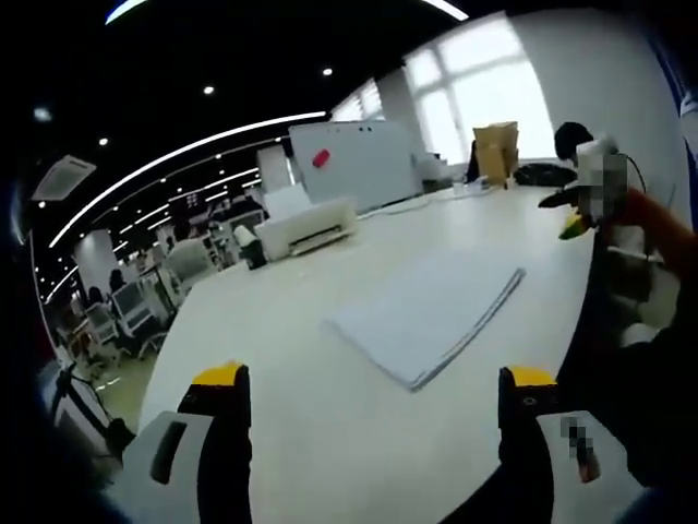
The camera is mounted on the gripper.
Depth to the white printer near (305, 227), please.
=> 0.873 m
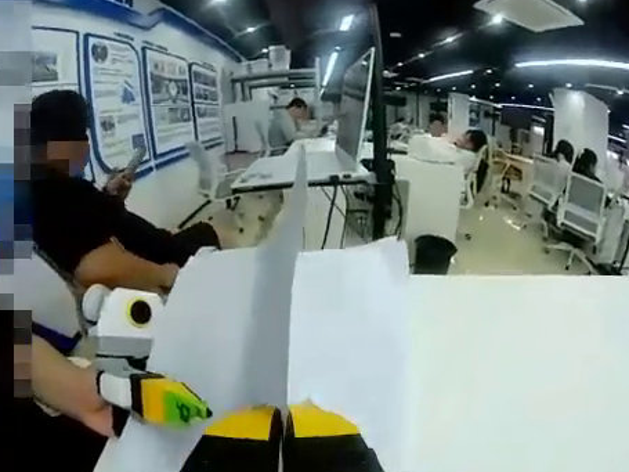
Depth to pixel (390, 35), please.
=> 3.585 m
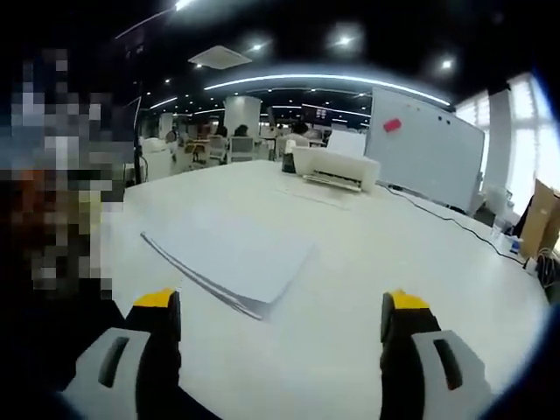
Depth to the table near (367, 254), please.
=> 0.326 m
